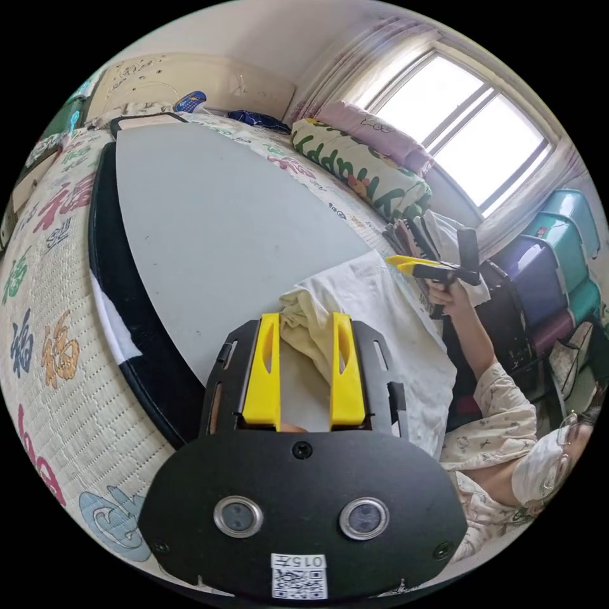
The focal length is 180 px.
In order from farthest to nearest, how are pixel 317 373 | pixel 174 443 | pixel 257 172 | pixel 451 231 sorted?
pixel 451 231
pixel 257 172
pixel 317 373
pixel 174 443

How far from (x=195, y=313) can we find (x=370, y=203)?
1.607 meters

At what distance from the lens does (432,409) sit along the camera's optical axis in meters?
0.391

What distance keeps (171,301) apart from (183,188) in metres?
0.359

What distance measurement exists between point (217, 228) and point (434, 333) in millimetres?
864

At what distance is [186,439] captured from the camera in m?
0.150

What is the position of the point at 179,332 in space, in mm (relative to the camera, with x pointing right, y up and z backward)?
(-177, -30, -207)

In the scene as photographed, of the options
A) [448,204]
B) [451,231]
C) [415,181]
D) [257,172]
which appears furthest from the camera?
[448,204]

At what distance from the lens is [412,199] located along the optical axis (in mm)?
1103

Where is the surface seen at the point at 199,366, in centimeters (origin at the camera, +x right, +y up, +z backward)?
(-14.1, -7.3, -20.1)

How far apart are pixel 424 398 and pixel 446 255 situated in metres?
0.818

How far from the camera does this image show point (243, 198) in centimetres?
43.2

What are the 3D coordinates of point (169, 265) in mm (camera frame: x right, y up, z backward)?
(-232, 76, -240)

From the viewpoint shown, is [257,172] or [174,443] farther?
[257,172]

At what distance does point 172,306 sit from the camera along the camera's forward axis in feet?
0.711

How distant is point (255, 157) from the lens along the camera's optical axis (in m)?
0.689

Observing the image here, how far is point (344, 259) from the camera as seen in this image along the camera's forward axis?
0.520 metres

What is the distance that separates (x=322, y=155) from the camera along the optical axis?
1.279 metres

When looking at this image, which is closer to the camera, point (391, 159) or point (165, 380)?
point (165, 380)

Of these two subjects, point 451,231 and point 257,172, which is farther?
point 451,231

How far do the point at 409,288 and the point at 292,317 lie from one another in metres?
0.745

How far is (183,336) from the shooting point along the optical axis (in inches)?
8.18

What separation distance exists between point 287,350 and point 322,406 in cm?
10.4
